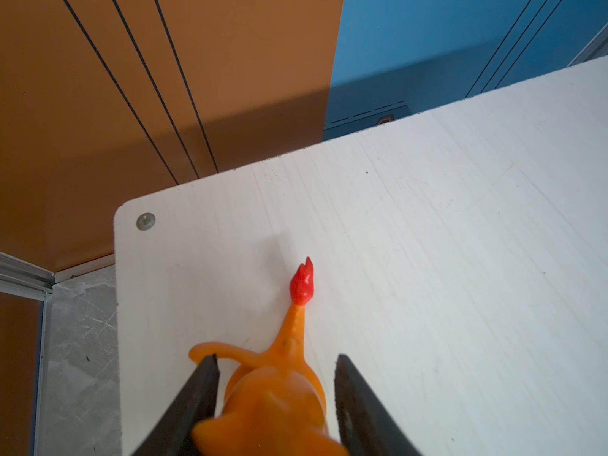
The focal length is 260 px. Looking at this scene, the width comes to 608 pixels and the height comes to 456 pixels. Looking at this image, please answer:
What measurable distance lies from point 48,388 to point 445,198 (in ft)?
2.062

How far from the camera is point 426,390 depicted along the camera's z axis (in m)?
0.128

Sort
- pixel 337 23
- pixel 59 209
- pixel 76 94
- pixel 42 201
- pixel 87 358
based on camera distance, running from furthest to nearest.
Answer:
pixel 87 358
pixel 59 209
pixel 42 201
pixel 337 23
pixel 76 94

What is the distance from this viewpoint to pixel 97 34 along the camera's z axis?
0.221m

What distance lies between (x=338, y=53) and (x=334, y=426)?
0.387 metres

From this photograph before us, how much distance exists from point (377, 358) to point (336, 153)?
4.79 inches

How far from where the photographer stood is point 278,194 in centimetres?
16.7

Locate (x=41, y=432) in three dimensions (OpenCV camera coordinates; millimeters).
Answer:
(-419, 307, 368)

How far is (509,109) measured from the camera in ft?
0.687

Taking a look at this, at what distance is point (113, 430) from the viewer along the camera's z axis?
378 mm

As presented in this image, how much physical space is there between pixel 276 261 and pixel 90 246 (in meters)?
0.518

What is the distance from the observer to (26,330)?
1.379ft

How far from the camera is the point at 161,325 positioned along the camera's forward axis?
129 millimetres

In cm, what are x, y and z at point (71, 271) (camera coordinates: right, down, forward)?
(-47.8, 8.4, 47.5)

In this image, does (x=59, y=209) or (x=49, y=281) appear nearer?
(x=59, y=209)

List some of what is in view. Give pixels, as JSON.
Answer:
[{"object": "orange spiky creature", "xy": [276, 394]}]

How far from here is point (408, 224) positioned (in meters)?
0.164

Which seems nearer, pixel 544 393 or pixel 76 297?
pixel 544 393
